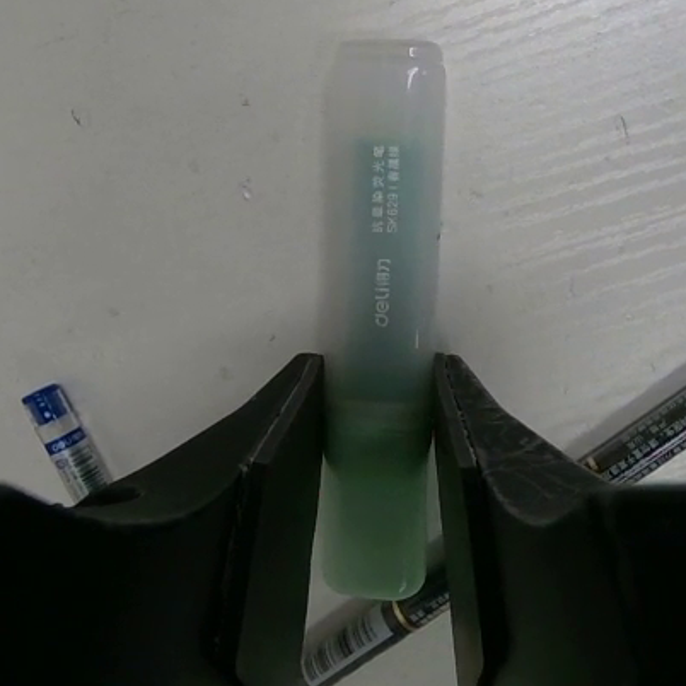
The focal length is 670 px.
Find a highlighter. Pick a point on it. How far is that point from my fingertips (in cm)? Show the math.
Where the fingertips would meet: pixel (377, 369), depth: about 14.9 cm
Highlighter: pixel (383, 253), depth: about 13.6 cm
Forward = object depth - fingertip depth = 13.6 - 14.9 = -1.3 cm
Right of the fingertips: about 0.2 cm
Down from the fingertips: about -2.5 cm
Total distance = sqrt(forward^2 + right^2 + down^2) = sqrt((-1.3)^2 + 0.2^2 + (-2.5)^2) = 2.8 cm
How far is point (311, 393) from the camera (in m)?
0.120
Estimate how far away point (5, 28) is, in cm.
14.7
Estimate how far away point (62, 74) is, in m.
0.147
